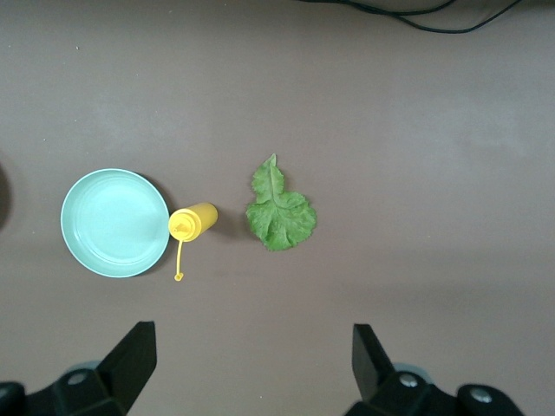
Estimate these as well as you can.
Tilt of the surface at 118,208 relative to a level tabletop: 0 deg
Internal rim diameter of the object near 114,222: 186 mm
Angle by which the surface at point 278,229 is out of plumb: 86 deg
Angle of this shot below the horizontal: 83 deg
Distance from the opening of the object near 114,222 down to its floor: 17 mm
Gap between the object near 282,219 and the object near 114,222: 141 mm
